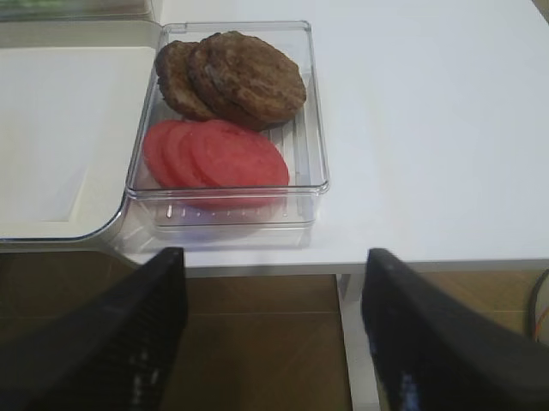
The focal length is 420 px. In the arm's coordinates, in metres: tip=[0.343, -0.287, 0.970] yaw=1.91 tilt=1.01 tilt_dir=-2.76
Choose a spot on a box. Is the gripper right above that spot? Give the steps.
Box: pixel (296, 150)
Where the gripper would land: (288, 389)
Offset right in the image ≈ 0.010 m
Offset up in the image ≈ 0.186 m
Image right, in the arm's axes = (cos(yaw), sin(yaw)) = (cos(1.91), sin(1.91)) = (-0.333, 0.943)
Image up, in the arm's axes = (-sin(yaw), cos(yaw)) = (-0.943, -0.333)
Move = offset right · image right + offset up · image up = 0.010 · (-0.333, 0.943) + 0.186 · (-0.943, -0.333) = (-0.179, -0.053) m
Goal = tip + move = (0.343, -0.287) + (-0.179, -0.053) = (0.164, -0.340) m
Length of the move = √((-0.179)² + (-0.053)²) = 0.187 m
Lined up (within 0.02 m)? 0.187 ≥ 0.02, so no
